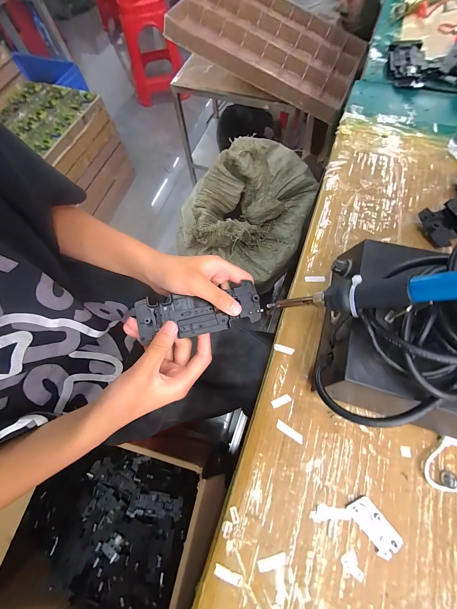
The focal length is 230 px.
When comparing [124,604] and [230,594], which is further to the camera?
[124,604]

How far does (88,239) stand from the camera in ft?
0.888

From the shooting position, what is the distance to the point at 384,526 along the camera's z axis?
0.536 ft

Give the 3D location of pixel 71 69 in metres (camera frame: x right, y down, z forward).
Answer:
(-1.011, -1.513, 1.494)

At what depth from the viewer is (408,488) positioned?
172mm

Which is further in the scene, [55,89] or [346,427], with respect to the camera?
[55,89]

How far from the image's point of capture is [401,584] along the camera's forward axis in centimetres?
15.3

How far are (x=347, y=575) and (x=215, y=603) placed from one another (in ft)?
0.303

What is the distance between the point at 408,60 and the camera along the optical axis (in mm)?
351

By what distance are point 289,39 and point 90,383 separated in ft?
4.275

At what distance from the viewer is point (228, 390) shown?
0.415 meters

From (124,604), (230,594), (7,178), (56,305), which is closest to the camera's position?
(230,594)

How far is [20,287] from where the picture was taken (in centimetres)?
20.5

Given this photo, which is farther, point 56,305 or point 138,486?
point 138,486

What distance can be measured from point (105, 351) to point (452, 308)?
1.212 ft

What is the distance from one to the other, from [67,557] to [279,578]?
76.9 cm

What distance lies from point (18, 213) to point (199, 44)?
39.37 inches

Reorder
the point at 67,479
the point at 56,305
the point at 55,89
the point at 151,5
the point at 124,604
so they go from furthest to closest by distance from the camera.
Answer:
the point at 151,5 → the point at 55,89 → the point at 67,479 → the point at 124,604 → the point at 56,305

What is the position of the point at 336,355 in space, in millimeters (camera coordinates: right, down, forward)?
(84, 40, 182)

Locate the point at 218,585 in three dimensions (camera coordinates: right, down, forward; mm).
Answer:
(-7, 198, 164)

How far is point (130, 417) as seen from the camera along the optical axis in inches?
8.52

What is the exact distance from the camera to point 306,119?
1497 millimetres

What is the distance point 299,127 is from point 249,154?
4.505 feet
